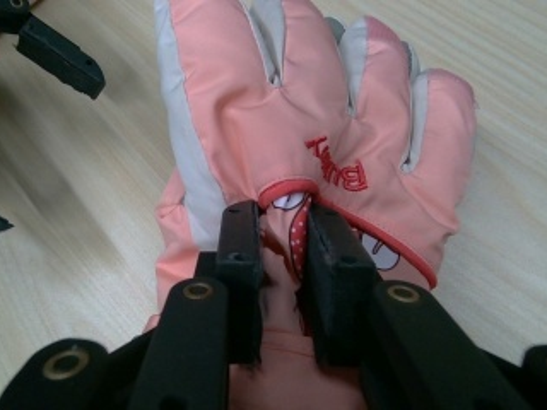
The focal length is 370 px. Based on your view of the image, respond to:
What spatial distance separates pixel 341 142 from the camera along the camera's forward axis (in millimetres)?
112

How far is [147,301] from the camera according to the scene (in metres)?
0.169

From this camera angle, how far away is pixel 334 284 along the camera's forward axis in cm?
7.2

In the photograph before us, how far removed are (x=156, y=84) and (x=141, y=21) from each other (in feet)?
0.166

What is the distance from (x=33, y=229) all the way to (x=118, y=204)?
0.049 meters

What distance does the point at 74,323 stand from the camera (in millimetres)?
169

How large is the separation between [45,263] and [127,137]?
7.9 cm

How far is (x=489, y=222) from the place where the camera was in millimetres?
166

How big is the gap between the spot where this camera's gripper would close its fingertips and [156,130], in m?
0.116

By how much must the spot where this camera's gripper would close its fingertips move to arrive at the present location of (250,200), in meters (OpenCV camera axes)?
(-0.005, -0.008, -0.015)

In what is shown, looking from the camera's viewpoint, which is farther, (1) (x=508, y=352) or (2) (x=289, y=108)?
(1) (x=508, y=352)

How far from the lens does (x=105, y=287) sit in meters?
0.173

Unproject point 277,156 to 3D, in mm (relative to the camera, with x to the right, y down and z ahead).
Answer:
(1, -13, 98)

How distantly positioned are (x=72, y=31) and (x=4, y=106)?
65mm

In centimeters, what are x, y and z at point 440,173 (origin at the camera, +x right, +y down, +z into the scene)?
(4.9, -0.9, 11.5)

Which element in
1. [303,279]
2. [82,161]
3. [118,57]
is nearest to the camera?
[303,279]

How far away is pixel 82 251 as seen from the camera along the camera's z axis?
0.180m

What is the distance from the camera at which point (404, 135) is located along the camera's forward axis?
11.7 cm

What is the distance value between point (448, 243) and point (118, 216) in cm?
15.5

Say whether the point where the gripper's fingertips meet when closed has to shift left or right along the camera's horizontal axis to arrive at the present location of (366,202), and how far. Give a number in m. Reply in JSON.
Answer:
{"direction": "right", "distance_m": 0.027}

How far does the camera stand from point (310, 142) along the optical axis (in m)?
0.102

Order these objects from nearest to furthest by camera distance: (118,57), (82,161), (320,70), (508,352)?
1. (320,70)
2. (508,352)
3. (82,161)
4. (118,57)

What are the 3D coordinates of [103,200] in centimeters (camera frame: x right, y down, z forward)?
(-8.9, -0.2, 18.8)

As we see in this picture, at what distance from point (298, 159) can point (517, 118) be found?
136 mm

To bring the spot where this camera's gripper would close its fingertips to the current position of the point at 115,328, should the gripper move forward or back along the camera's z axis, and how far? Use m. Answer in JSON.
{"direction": "forward", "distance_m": 0.054}

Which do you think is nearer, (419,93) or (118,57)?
(419,93)

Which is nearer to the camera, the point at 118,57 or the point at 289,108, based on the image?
the point at 289,108
